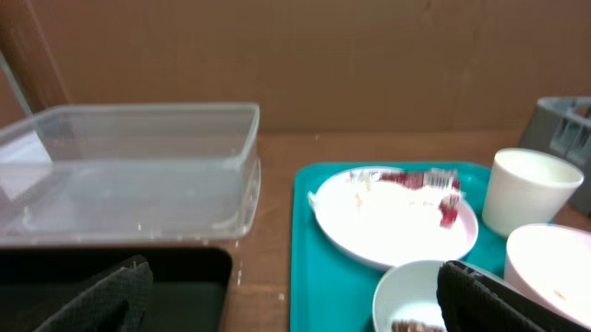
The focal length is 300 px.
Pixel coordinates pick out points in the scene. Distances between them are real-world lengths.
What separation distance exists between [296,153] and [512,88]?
443 mm

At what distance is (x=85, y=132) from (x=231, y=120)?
0.228 m

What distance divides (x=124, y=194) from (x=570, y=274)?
0.447 m

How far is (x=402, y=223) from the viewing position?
362 millimetres

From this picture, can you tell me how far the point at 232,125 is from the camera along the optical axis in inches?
17.88

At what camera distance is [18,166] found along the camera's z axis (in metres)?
0.295

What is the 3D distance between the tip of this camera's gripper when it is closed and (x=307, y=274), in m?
0.221

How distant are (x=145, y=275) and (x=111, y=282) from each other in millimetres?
17

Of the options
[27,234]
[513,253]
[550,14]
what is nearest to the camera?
[513,253]

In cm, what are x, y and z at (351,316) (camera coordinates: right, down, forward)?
(4.8, 13.2, 26.3)

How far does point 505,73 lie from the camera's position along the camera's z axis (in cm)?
56.7

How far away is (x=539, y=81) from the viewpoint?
575mm

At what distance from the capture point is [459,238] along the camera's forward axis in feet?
1.100

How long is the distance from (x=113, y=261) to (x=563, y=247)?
42.9cm

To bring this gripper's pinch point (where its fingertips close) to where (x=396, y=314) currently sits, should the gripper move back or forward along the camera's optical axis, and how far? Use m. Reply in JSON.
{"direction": "forward", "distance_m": 0.153}

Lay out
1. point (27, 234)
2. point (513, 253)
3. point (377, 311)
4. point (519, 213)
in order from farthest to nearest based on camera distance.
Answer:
point (27, 234) > point (519, 213) > point (513, 253) > point (377, 311)

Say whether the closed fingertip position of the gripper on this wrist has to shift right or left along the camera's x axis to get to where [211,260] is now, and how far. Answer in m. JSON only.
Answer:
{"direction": "left", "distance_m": 0.080}

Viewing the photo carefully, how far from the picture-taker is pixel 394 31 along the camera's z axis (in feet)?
1.736

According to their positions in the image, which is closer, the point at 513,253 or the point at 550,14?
the point at 513,253

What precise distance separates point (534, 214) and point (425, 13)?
37.8 centimetres

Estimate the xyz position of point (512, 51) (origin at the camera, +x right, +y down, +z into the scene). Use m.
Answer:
(0.397, -0.214, 0.547)

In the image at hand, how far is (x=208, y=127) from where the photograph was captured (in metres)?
0.456

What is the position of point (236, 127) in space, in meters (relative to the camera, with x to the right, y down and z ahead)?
(-0.091, -0.060, 0.456)

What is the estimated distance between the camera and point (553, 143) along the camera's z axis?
432 mm

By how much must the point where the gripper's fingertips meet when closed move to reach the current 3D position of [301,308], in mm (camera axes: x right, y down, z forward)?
(5, 90, 167)

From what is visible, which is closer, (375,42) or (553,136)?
(553,136)
